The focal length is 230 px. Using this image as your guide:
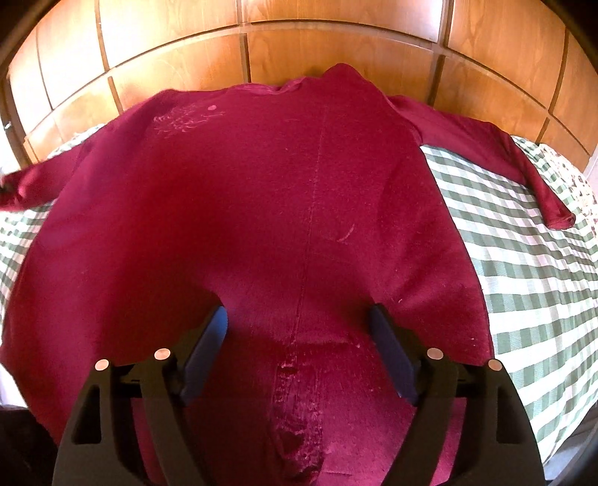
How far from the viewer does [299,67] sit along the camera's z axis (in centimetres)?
34.7

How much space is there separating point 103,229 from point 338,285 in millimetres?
181

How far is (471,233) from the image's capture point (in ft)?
0.49

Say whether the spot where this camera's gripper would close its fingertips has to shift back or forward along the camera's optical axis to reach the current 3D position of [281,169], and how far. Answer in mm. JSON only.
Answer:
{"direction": "forward", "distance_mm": 25}

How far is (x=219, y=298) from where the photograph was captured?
110 mm

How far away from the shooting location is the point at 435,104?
35.4 centimetres

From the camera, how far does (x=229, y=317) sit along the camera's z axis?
10.6cm

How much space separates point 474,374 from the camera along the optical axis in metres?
0.05

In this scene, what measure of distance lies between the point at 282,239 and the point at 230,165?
76 millimetres

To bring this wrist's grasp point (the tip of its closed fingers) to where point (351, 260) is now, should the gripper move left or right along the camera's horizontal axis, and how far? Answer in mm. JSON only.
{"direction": "right", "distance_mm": 27}

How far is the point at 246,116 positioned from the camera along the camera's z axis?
193 mm

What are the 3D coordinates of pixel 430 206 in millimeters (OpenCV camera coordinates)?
(93, -31, 141)

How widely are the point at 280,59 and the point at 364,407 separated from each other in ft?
1.68

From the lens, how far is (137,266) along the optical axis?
118mm

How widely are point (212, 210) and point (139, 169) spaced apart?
108mm

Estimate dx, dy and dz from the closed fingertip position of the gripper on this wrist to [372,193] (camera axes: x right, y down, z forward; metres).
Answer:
(0.048, -0.074, 0.016)

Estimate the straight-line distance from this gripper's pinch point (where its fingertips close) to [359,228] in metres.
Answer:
0.06

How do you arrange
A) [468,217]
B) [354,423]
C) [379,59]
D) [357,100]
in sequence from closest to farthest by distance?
1. [354,423]
2. [468,217]
3. [357,100]
4. [379,59]

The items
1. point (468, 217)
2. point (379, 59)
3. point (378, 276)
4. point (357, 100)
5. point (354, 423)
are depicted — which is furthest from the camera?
point (379, 59)

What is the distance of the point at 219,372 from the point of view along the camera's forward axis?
3.60 inches

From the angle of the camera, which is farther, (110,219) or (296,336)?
(110,219)

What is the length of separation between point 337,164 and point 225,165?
0.08 metres

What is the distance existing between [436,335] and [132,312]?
16.7cm

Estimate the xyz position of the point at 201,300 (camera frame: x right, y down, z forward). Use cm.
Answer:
(-5.0, 2.5, 10.8)

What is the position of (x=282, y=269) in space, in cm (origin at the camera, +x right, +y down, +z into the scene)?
(-0.8, 1.0, 11.8)

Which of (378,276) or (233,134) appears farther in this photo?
(233,134)
